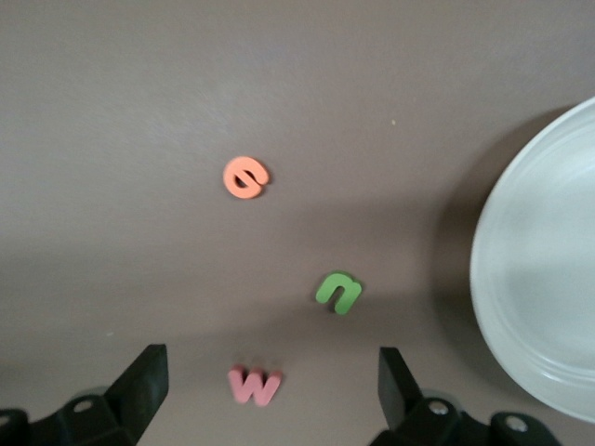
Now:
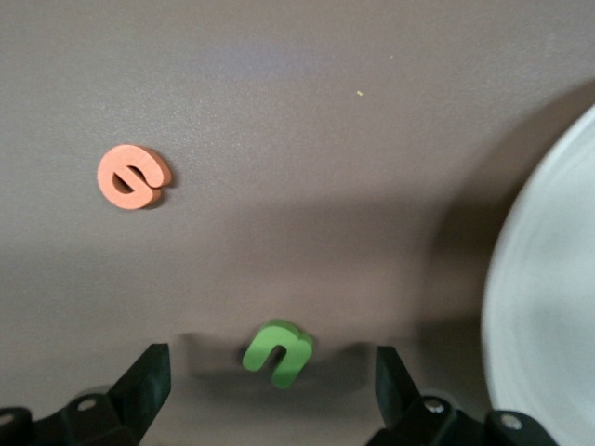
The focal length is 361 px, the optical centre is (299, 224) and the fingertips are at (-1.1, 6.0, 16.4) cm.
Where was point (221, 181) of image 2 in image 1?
[301, 180]
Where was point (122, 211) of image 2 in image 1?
[237, 199]
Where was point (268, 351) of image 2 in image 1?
[333, 290]
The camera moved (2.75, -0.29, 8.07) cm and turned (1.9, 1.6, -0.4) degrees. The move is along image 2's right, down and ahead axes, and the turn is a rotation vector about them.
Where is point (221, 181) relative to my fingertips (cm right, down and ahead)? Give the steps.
In image 1: (301, 180)
Lens distortion: small
With the camera's turn undone = (301, 180) rotated by (-1.9, -1.6, 0.4) degrees = (291, 192)
Parallax in x = 291 − 221 = 70 px
Pixels from centre = 291 − 299 = -8 px
Depth = (focal length × move right − pixels from centre × move ahead) / parallax = (361 × 2.75 − (-8) × 8.07) / 70 = (992.75 − (-64.56)) / 70 = 1057.31 / 70 = 15.1 cm
Right of the camera = (x − centre x) × depth / focal length = (221 − 299) × 15.1 / 361 = -3.3 cm
Down from the camera = (y − centre y) × depth / focal length = (181 − 224) × 15.1 / 361 = -1.8 cm
From the fingertips = (right, down, depth) − fingertips = (-3.3, -1.8, 15.1) − (-1.1, 6.0, 16.4) = (-2.2, -7.8, -1.3) cm
Between the fingers? no
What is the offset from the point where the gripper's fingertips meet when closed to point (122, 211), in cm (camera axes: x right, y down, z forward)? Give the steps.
In image 1: (237, 199)
Lens distortion: small
With the camera's turn undone = (237, 199) rotated by (-1.9, -1.6, 0.4) degrees = (227, 210)
Parallax in x = 227 − 122 = 105 px
Pixels from centre = 227 − 299 = -72 px
Depth = (focal length × move right − pixels from centre × move ahead) / parallax = (361 × 2.75 − (-72) × 8.07) / 105 = (992.75 − (-581.04)) / 105 = 1573.79 / 105 = 15.0 cm
Right of the camera = (x − centre x) × depth / focal length = (122 − 299) × 15.0 / 361 = -7.4 cm
Down from the camera = (y − centre y) × depth / focal length = (211 − 224) × 15.0 / 361 = -0.5 cm
From the fingertips = (right, down, depth) − fingertips = (-7.4, -0.5, 15.0) − (-1.1, 6.0, 16.4) = (-6.3, -6.5, -1.4) cm
Between the fingers? no
